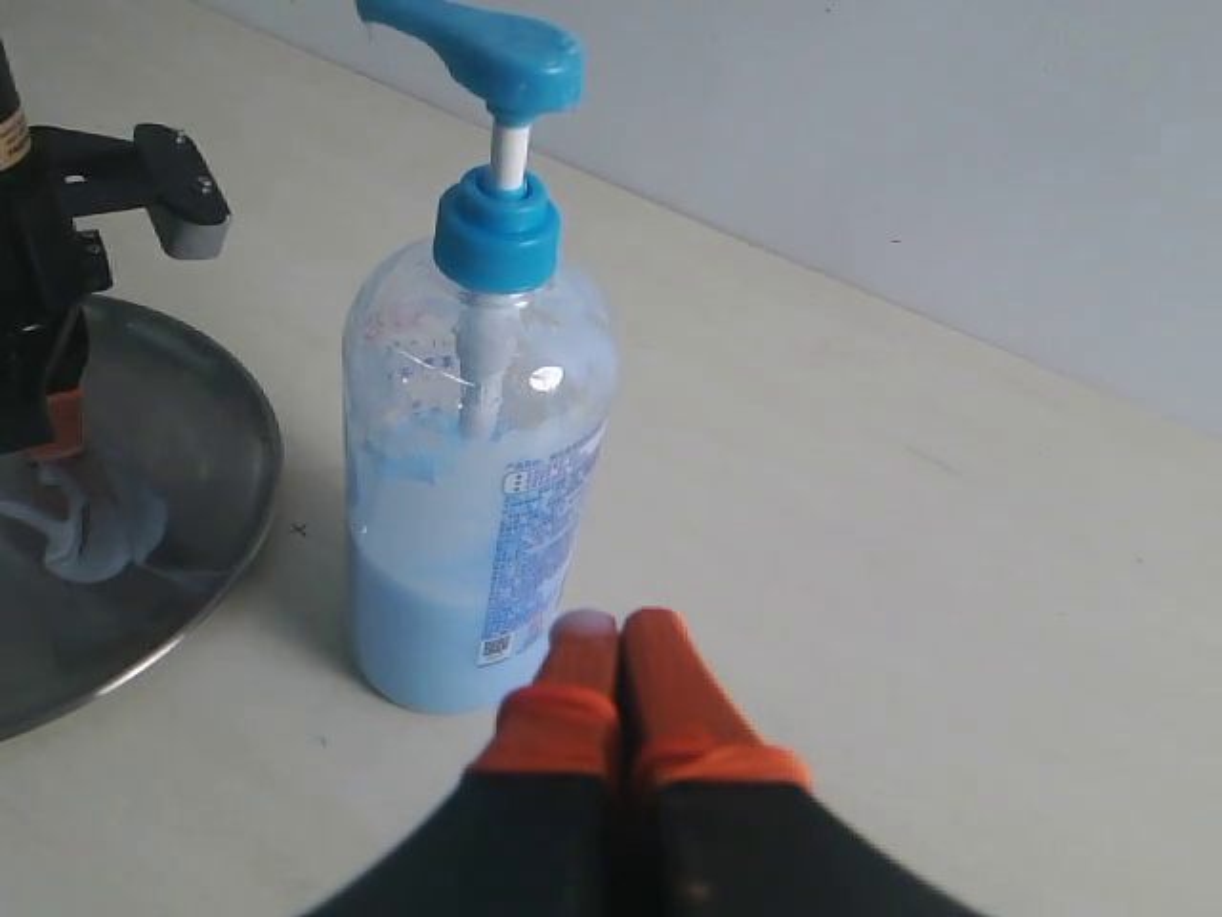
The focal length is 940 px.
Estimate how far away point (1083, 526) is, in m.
0.52
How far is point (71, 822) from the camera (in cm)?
32.6
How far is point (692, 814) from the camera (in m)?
0.07
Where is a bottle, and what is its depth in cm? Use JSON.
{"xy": [480, 440], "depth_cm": 26.8}
